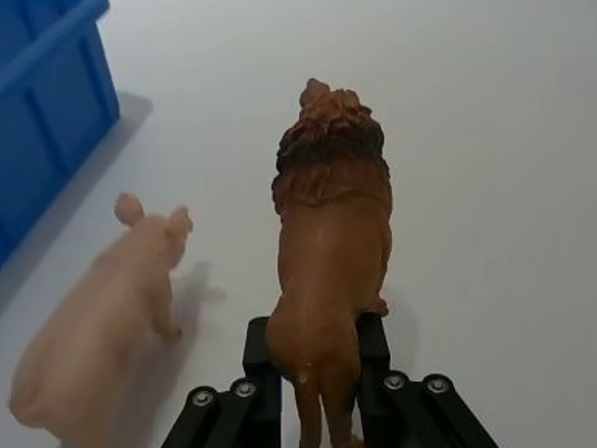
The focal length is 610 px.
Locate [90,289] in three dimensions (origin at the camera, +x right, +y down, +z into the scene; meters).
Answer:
(-0.066, 0.021, 0.195)

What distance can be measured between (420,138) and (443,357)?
0.13 meters

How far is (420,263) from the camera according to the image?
0.849ft

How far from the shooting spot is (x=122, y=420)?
0.709 ft

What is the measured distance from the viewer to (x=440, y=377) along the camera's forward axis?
150 millimetres

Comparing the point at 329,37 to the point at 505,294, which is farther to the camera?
the point at 329,37

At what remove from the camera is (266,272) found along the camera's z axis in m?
0.26

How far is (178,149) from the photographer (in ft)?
1.05

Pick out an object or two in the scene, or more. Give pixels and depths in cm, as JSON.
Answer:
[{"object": "lion", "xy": [332, 207], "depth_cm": 16.3}]

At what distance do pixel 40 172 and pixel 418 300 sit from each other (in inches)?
7.11

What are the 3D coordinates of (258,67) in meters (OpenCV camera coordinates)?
(-0.025, -0.098, 0.374)

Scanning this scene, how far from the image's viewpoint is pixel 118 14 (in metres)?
0.43

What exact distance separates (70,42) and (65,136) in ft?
0.15

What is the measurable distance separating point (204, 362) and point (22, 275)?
0.314 feet

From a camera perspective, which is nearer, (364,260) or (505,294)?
(364,260)

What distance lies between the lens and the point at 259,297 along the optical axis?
252 millimetres

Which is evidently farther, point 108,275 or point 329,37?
point 329,37

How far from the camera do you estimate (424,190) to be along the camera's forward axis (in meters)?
0.29
